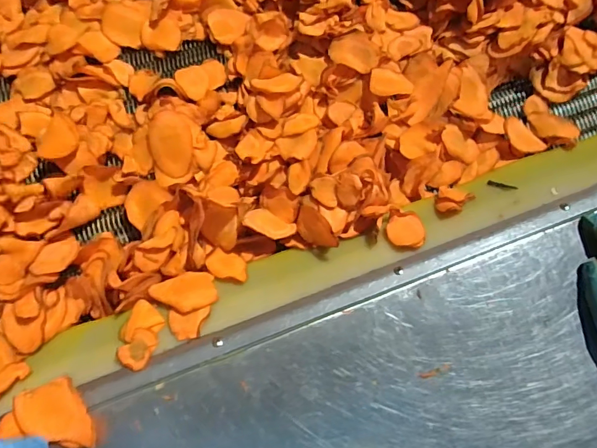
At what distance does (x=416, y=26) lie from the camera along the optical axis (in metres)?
0.47

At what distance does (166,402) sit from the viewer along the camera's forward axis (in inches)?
13.68

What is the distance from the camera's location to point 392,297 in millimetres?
365

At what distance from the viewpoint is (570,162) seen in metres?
0.42

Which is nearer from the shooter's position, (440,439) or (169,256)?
(440,439)

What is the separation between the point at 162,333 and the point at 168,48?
0.31m

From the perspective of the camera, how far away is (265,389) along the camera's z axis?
0.35 m

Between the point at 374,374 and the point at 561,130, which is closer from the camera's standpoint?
the point at 374,374

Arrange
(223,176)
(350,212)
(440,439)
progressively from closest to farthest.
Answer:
(440,439) → (350,212) → (223,176)

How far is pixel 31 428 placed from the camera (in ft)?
1.09

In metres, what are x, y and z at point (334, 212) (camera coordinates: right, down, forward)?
(0.033, -0.011, 0.393)

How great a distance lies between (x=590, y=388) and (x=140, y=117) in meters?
0.48

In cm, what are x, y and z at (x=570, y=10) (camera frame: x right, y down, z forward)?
(28.8, -22.5, 44.2)

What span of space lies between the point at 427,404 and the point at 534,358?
0.312 feet

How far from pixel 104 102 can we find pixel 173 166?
0.11 meters

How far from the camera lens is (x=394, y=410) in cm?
34.3

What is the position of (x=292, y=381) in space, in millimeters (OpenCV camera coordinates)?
(-4, 124, 349)

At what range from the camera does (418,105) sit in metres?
0.44

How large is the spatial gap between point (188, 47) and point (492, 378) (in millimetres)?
450

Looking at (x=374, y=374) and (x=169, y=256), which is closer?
(x=374, y=374)

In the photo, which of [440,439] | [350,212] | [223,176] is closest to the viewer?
[440,439]

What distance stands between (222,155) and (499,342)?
1.008 feet

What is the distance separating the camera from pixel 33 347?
38.5 centimetres
